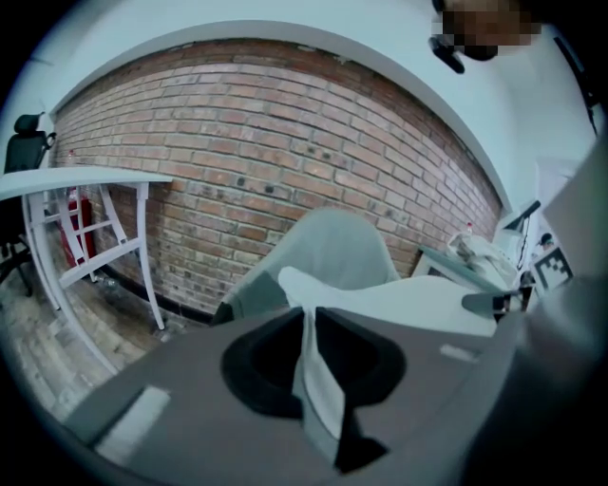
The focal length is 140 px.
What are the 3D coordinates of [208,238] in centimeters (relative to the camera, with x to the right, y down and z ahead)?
(-40.5, -0.1, 52.9)

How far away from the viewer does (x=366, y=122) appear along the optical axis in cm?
45.8

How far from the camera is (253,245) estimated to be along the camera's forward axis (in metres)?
0.56

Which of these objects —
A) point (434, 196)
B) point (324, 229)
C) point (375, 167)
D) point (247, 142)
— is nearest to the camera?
point (324, 229)

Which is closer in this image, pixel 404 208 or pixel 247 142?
pixel 247 142

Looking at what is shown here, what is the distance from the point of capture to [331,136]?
466 millimetres

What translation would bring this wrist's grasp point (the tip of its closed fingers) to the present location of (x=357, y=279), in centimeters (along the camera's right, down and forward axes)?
(14.7, 6.8, 29.6)

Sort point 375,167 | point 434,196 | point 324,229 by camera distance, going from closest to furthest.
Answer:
point 324,229, point 375,167, point 434,196

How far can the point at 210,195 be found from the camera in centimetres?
48.0

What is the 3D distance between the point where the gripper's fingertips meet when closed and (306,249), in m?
0.24

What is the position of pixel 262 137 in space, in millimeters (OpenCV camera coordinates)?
(-157, -369, 443)

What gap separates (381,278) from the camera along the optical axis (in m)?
0.39

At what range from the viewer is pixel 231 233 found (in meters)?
0.53

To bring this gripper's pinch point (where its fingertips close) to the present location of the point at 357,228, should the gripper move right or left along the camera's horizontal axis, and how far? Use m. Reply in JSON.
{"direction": "right", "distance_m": 0.143}

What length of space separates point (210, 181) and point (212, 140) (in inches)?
6.25

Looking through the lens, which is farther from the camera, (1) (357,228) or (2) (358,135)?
(2) (358,135)

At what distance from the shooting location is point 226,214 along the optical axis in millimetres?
511

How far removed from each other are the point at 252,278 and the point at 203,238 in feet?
1.45

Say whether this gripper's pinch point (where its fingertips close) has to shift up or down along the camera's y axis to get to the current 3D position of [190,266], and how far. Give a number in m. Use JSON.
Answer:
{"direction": "down", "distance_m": 0.074}

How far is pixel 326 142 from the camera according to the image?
473mm

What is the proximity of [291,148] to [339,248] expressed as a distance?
391 mm

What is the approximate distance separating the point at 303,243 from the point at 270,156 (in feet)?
1.17

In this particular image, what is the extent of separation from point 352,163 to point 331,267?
1.330 ft

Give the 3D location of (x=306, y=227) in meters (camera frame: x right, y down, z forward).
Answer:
(0.001, -0.029, 0.348)

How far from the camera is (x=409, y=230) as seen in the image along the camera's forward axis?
62.1 centimetres

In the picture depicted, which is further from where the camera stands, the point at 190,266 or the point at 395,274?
the point at 190,266

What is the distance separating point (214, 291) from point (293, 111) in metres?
0.85
